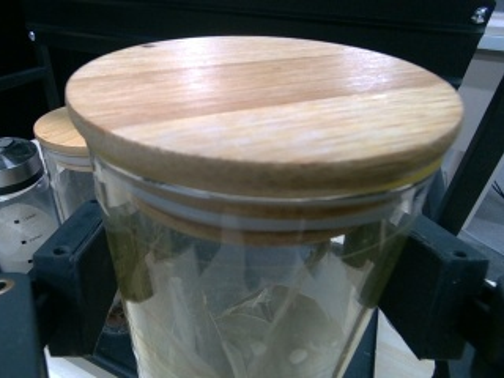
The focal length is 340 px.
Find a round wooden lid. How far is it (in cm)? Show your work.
Position in the image: (248, 115)
Endpoints: (68, 104), (457, 129)
Size in pixels = √((457 − 68)² + (129 − 104)²) = 390 px
Actual size ≈ 6.1 cm
Depth = focal length × actual size ÷ size in pixels = 340 × 6.1 ÷ 390 = 5.3 cm
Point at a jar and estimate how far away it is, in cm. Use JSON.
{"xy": [270, 140], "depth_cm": 4.8}
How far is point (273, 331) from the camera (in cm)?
6.1
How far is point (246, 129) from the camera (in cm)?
5.1
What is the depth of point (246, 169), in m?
0.04
